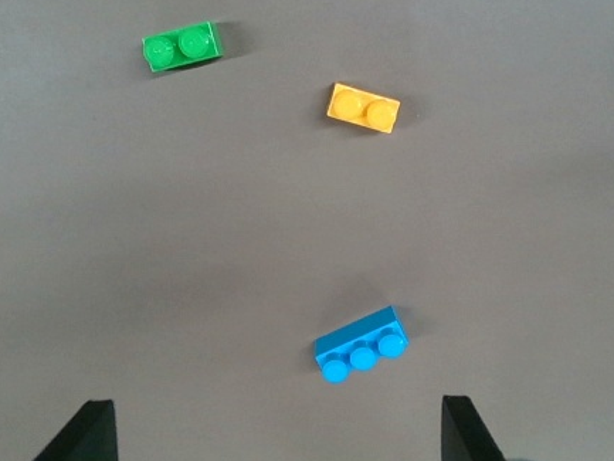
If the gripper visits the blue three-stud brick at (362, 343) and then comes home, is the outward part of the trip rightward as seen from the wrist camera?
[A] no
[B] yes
B

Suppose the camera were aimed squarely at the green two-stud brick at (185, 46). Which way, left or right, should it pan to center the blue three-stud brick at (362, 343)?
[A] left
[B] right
B

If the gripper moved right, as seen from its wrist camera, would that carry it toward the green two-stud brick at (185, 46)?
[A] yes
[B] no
B

